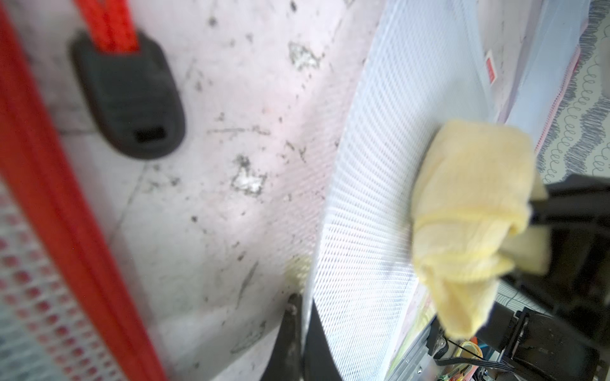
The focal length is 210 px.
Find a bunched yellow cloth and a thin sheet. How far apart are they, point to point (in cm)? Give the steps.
Bunched yellow cloth: pixel (468, 210), depth ≈ 10.1 cm
Thin sheet: pixel (379, 197), depth ≈ 10.7 cm
Gap in the image plane ≈ 4.0 cm
Depth gap = 10.7 - 10.1 = 0.6 cm
Straight-line distance = sqrt(gap in the image plane^2 + depth gap^2) = sqrt(4.0^2 + 0.6^2) = 4.0 cm
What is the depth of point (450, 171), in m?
0.109
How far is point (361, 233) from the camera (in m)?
0.107
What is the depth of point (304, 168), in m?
0.073
